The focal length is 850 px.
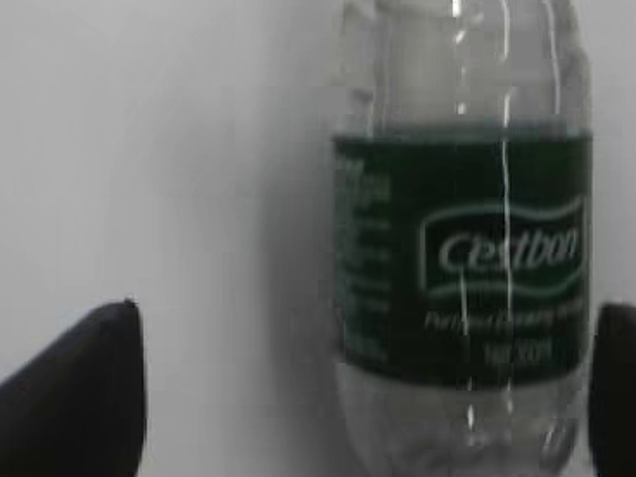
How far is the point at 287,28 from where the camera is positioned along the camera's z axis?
220mm

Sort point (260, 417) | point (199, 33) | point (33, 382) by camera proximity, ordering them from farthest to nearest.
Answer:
point (260, 417)
point (199, 33)
point (33, 382)

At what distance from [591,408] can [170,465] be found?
0.15m

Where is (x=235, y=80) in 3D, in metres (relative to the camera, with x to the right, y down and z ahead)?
(-0.022, -0.042, 0.222)

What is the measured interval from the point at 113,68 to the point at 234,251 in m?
0.06

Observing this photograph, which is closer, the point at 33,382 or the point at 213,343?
the point at 33,382

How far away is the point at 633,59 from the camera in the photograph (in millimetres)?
225

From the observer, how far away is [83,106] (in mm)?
222

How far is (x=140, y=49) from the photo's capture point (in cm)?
22.0

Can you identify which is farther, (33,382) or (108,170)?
(108,170)

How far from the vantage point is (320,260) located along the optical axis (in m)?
0.23

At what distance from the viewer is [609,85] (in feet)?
0.74

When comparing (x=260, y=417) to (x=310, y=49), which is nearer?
(x=310, y=49)

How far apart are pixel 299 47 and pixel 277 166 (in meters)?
0.03

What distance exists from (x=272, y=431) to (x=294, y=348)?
0.080ft

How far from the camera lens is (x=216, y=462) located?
24.6cm

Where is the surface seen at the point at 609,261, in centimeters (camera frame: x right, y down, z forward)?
(8.1, 0.6, 23.7)

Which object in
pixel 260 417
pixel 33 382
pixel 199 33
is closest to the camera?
pixel 33 382

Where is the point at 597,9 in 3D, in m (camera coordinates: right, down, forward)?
(0.075, -0.061, 0.222)

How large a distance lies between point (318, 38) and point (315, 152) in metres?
0.03

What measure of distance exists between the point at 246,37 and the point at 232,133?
2.6 cm

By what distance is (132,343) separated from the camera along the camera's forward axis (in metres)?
0.12

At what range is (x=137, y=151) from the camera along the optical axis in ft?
0.74
